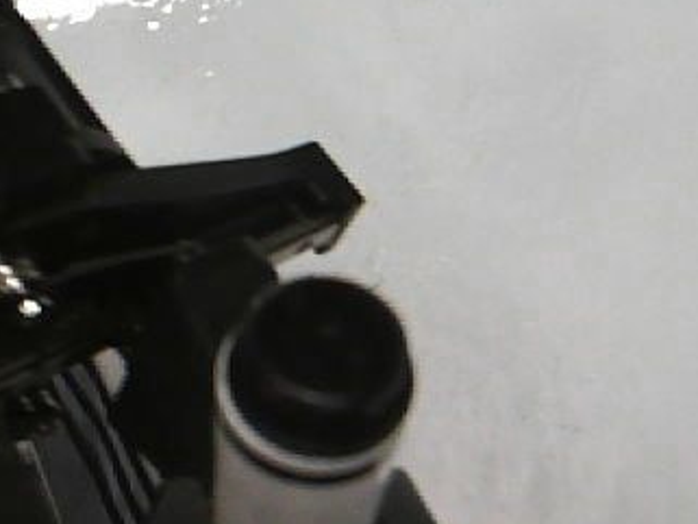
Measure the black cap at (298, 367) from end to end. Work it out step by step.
Physical span ≈ 1.4 cm
Endpoints: (229, 367), (412, 367)
Span in pixels = 412 − 229 = 183 px
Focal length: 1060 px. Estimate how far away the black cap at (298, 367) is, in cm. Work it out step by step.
Depth = focal length × physical span ÷ span in pixels = 1060 × 1.4 ÷ 183 = 8.1 cm
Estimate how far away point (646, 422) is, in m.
0.27
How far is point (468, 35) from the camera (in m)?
0.36
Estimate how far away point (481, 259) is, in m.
0.32
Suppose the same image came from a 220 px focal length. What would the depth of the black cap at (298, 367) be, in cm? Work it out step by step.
Depth = focal length × physical span ÷ span in pixels = 220 × 1.4 ÷ 183 = 1.7 cm
